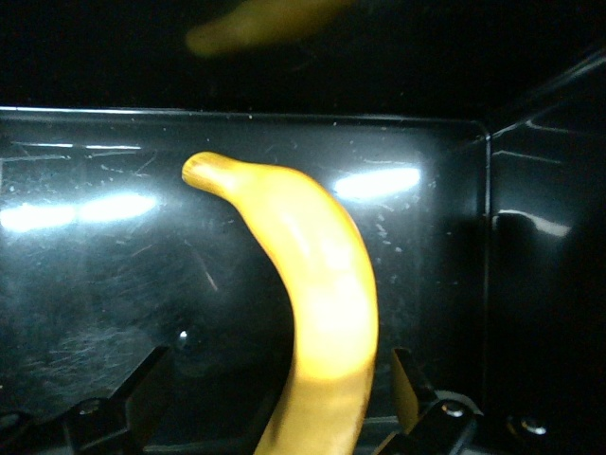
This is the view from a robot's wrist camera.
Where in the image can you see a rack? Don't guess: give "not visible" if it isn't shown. not visible
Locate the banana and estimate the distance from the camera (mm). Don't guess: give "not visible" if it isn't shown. [318, 283], 139 millimetres
